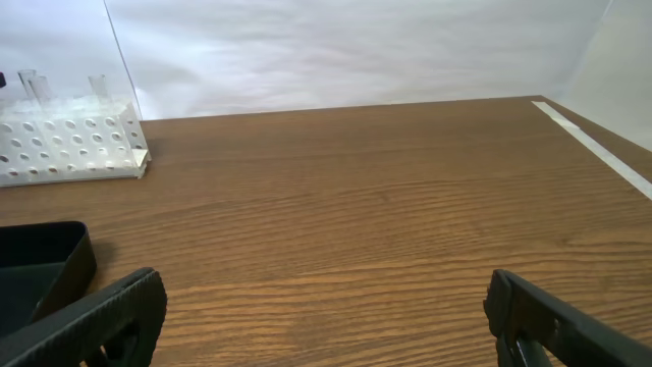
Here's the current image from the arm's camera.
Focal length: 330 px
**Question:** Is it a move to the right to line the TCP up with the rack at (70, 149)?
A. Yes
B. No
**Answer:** B

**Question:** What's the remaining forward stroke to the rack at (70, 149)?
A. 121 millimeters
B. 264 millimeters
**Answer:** B

